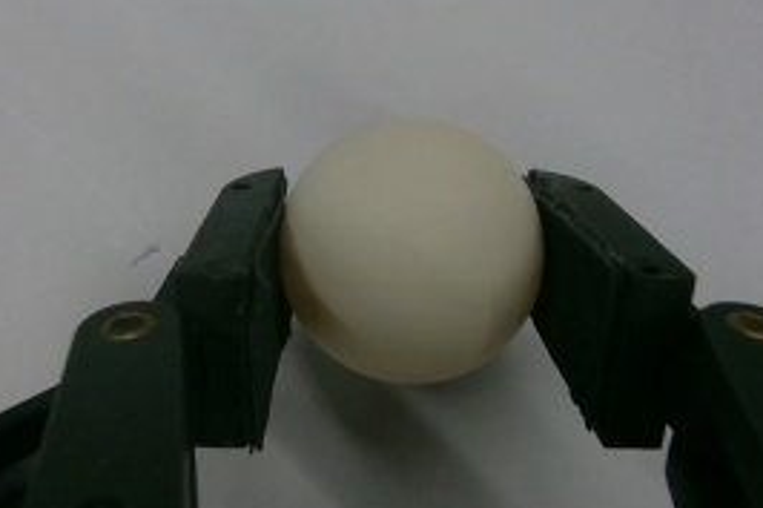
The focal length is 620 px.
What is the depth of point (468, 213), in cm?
7.9
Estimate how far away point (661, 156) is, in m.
0.136
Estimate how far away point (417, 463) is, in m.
0.108
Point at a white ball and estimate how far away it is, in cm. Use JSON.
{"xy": [411, 225], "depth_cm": 7.7}
